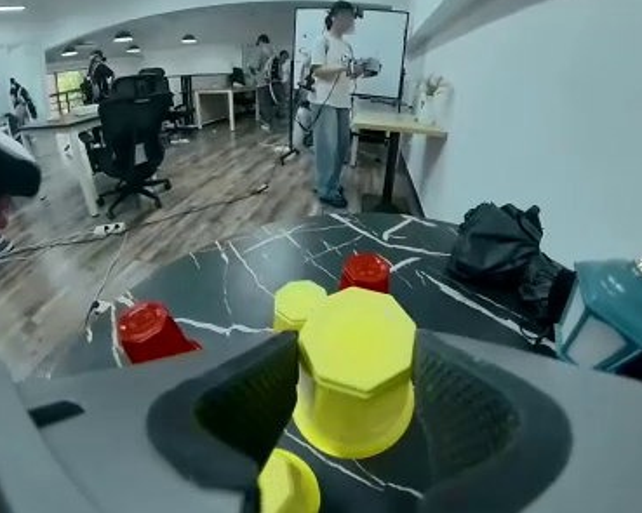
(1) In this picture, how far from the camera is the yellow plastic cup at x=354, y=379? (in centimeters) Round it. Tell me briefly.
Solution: In this image, the depth of the yellow plastic cup at x=354, y=379 is roughly 10 cm.
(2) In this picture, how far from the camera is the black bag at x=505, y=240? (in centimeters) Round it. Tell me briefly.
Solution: In this image, the depth of the black bag at x=505, y=240 is roughly 32 cm.
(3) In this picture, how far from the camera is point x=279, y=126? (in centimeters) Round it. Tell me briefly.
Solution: In this image, the depth of point x=279, y=126 is roughly 431 cm.
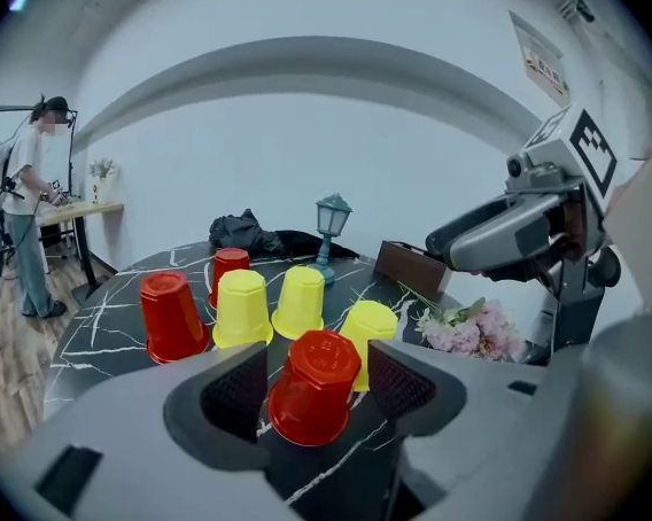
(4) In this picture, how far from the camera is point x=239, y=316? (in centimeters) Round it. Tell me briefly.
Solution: In this image, the depth of point x=239, y=316 is roughly 16 cm.
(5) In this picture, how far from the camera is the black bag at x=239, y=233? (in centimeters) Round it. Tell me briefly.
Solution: In this image, the depth of the black bag at x=239, y=233 is roughly 40 cm.
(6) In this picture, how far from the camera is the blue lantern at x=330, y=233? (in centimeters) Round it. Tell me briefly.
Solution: In this image, the depth of the blue lantern at x=330, y=233 is roughly 34 cm.
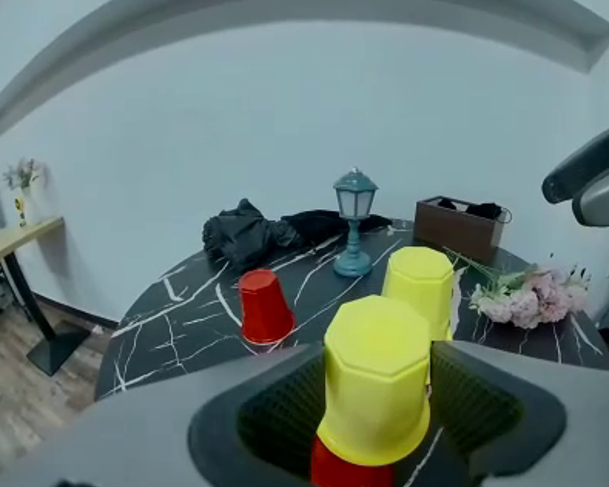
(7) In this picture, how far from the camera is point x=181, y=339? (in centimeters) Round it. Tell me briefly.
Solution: In this image, the depth of point x=181, y=339 is roughly 31 cm.
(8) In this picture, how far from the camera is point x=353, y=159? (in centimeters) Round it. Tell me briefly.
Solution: In this image, the depth of point x=353, y=159 is roughly 67 cm.
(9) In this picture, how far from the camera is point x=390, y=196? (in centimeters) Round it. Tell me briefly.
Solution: In this image, the depth of point x=390, y=196 is roughly 68 cm.
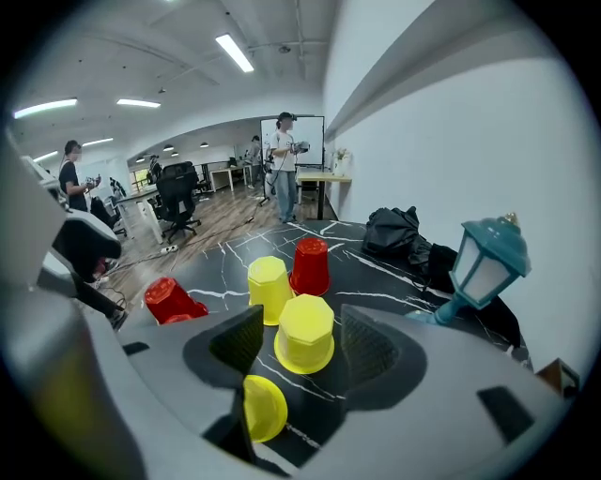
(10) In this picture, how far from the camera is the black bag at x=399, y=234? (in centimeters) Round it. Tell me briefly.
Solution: In this image, the depth of the black bag at x=399, y=234 is roughly 28 cm.
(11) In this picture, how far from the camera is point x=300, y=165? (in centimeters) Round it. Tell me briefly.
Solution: In this image, the depth of point x=300, y=165 is roughly 250 cm.
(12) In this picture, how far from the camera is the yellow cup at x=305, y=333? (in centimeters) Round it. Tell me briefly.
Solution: In this image, the depth of the yellow cup at x=305, y=333 is roughly 10 cm.
